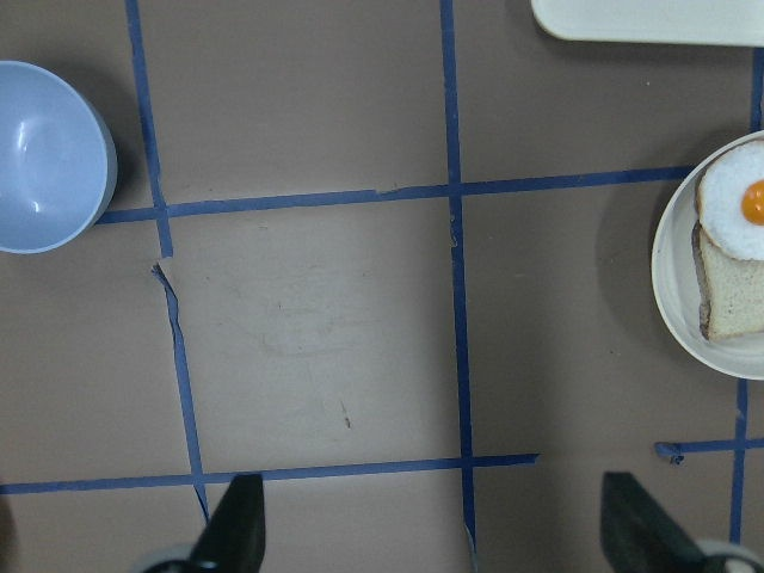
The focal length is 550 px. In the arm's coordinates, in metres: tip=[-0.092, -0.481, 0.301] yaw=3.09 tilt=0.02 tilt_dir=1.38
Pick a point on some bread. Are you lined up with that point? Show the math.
Bread: at (731, 281)
Where the gripper would land: (403, 306)
Gap right in the image: about 0.260 m
Gap up in the image: about 0.020 m
Image right, in the arm's axes = (cos(yaw), sin(yaw)) = (cos(3.09), sin(3.09)) = (-0.999, 0.052)
Image up, in the arm's axes = (-sin(yaw), cos(yaw)) = (-0.052, -0.999)
Move = gap right * image right + gap up * image up = 0.260 * (-0.999, 0.052) + 0.020 * (-0.052, -0.999) = (-0.261, -0.006) m
Target = tip + move = (-0.092, -0.481) + (-0.261, -0.006) = (-0.353, -0.487) m
Length of the move = sqrt((-0.261)^2 + (-0.006)^2) = 0.261 m
Lined up (within 0.02 m)? 0.261 >= 0.02, so no
